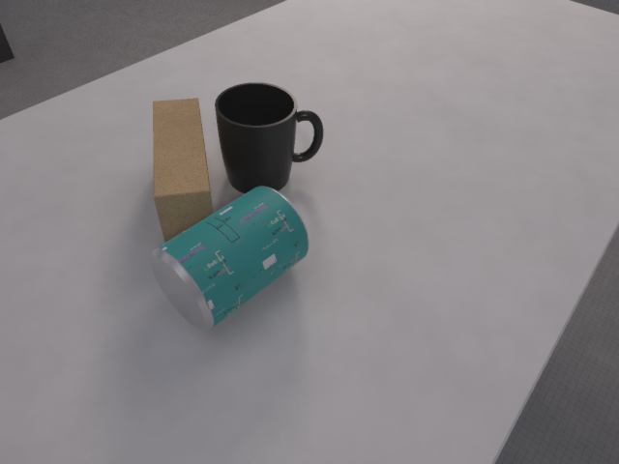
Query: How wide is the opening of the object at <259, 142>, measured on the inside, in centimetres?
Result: 7.2 cm
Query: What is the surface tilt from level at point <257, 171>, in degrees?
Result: 86 degrees
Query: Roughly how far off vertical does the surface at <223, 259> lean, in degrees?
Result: 57 degrees
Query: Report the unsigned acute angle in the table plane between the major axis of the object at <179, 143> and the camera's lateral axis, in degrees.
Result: 77 degrees
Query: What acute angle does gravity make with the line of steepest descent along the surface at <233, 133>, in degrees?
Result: 1 degree
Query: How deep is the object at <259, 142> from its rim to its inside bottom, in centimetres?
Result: 8.3 cm
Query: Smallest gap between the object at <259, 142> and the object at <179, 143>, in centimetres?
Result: 1.4 cm
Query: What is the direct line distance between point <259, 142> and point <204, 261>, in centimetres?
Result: 14.5 cm
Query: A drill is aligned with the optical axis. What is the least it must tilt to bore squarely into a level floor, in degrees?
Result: 43 degrees
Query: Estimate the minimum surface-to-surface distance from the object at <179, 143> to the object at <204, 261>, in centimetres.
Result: 0.5 cm
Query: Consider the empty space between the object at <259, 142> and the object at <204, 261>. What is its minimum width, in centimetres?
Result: 4.5 cm
